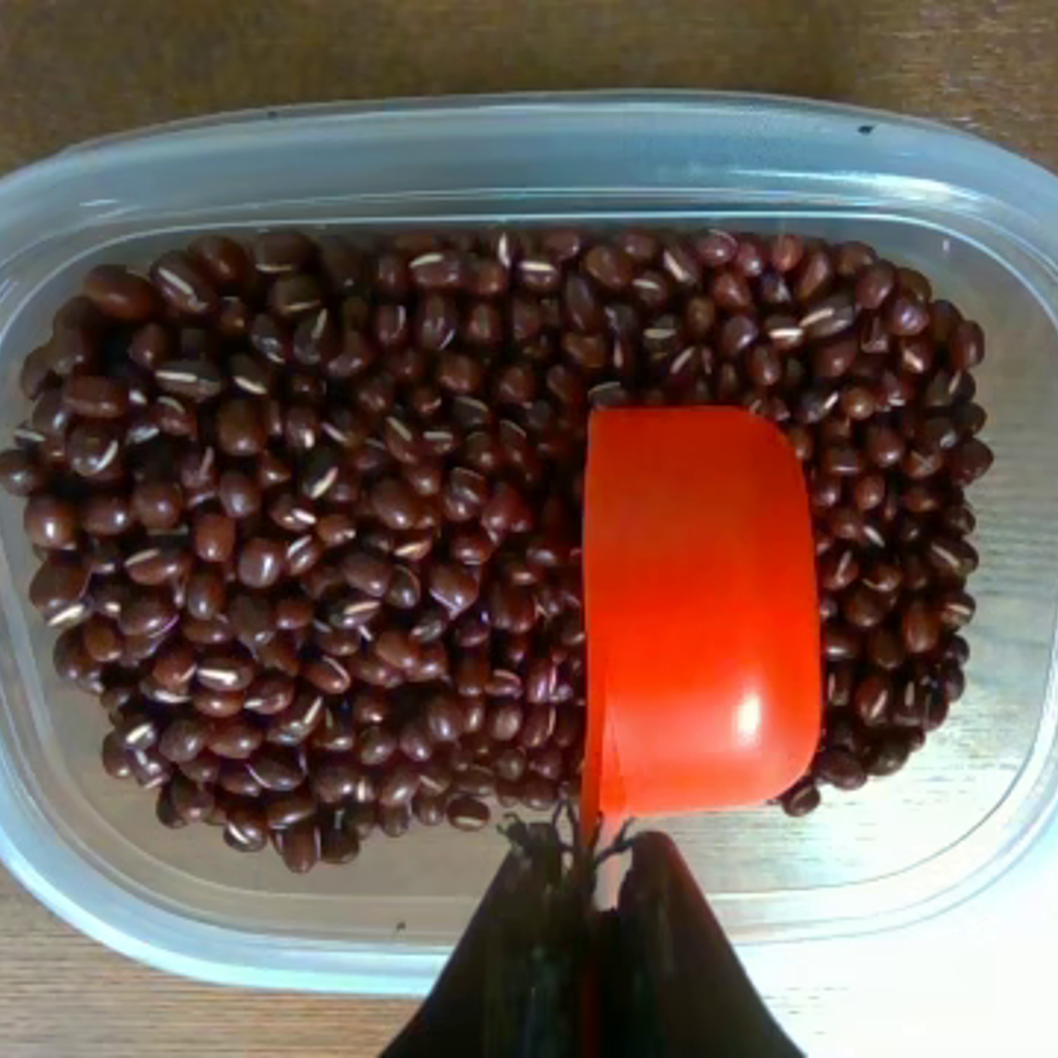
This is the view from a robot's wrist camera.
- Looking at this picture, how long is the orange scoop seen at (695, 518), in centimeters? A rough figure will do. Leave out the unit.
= 5
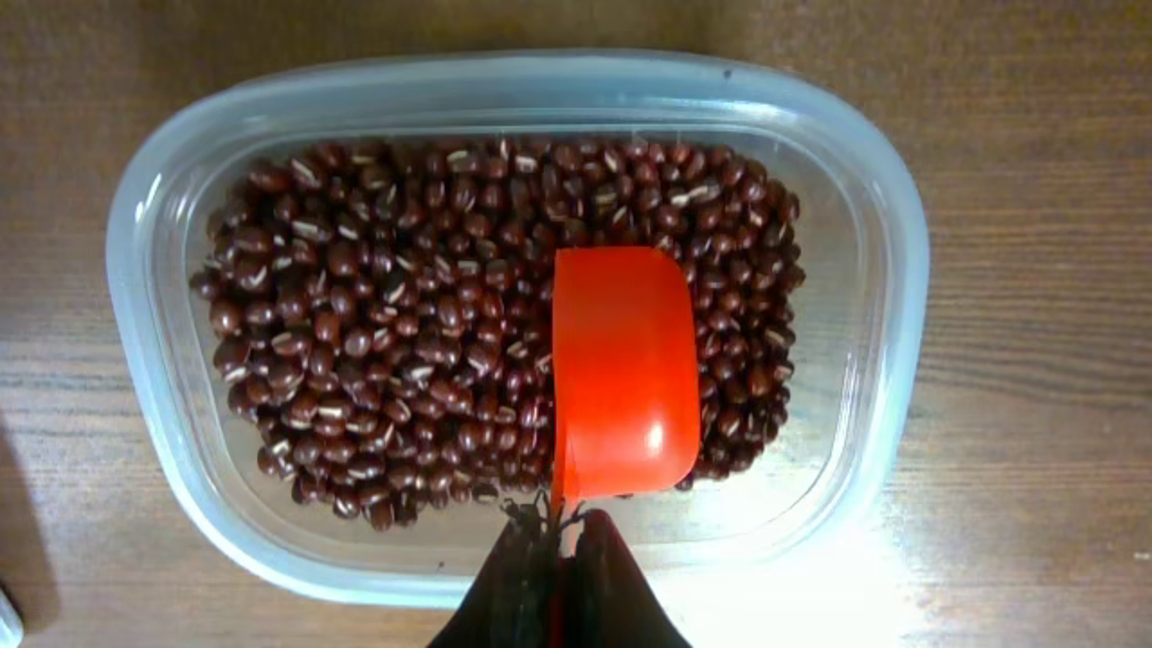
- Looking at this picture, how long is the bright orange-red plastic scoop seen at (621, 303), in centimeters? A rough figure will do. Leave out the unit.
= 5
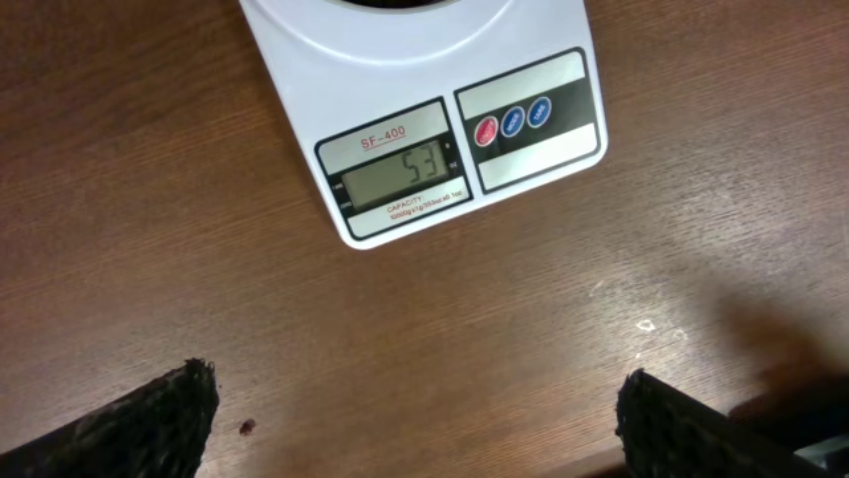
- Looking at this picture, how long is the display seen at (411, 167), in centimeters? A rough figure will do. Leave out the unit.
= 5
